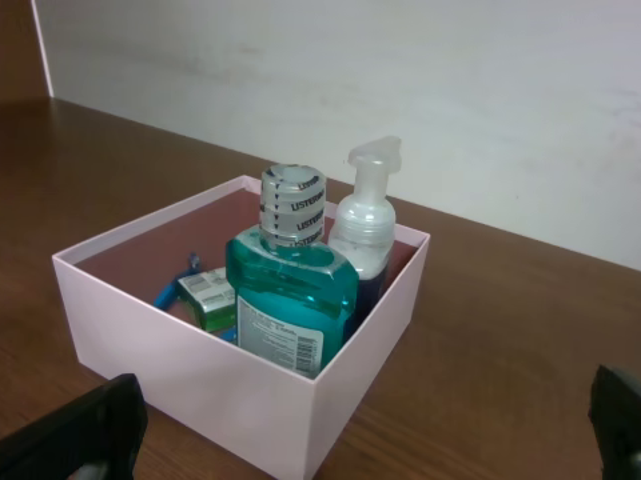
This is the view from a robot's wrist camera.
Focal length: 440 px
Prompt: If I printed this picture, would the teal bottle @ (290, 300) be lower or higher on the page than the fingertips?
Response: higher

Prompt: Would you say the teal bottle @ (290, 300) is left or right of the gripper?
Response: left

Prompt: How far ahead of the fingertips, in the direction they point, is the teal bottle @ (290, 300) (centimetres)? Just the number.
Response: 12.0

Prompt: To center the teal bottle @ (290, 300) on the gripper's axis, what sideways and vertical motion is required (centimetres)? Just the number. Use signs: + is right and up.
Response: (-3.3, -5.2)

